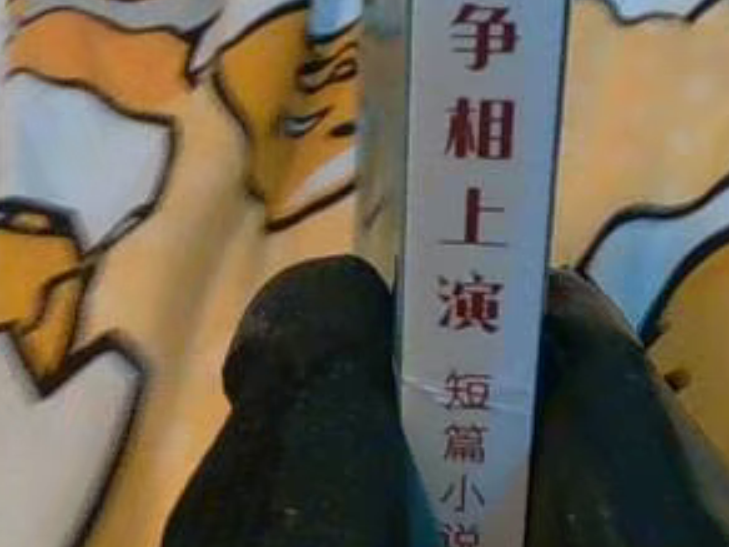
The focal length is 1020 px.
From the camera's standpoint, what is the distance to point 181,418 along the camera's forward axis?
287 millimetres

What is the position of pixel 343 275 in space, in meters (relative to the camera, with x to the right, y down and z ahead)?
(-0.002, 0.000, 0.087)

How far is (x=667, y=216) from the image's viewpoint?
336 millimetres

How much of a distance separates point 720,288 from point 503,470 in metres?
0.261

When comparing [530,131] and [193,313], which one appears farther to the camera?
[193,313]

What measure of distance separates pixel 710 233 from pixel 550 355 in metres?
0.271

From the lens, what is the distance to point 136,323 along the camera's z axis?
293mm

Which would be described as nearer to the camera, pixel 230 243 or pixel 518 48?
pixel 518 48

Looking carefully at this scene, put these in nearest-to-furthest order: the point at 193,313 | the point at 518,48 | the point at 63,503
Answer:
the point at 518,48 < the point at 63,503 < the point at 193,313

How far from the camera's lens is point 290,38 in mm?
399

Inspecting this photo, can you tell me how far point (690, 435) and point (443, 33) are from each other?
0.103 feet

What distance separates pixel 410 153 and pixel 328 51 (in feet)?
1.199

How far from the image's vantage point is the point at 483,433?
7.1cm

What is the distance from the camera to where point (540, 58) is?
0.064 meters

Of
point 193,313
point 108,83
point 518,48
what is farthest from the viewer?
point 108,83

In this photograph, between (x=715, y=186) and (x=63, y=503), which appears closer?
(x=63, y=503)

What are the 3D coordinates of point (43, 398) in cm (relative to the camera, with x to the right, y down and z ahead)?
(-8.7, 3.4, 27.8)

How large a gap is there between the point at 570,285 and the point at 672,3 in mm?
376

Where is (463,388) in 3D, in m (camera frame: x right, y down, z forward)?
(0.007, 0.008, 0.070)

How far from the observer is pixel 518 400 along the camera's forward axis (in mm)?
70

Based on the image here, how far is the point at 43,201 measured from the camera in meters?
0.350

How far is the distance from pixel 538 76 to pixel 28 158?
0.333m

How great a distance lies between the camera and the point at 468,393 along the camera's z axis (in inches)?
2.75
